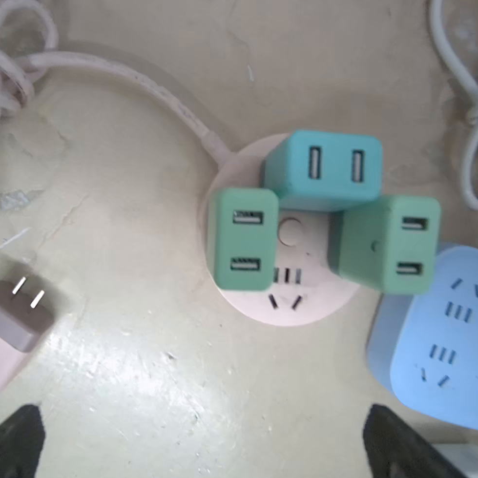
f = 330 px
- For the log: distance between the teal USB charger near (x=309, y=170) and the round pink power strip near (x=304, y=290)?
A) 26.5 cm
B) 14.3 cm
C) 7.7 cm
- C)
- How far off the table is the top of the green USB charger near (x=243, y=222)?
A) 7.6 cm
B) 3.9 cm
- A)
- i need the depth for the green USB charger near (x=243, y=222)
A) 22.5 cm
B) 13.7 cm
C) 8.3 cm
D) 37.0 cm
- B)
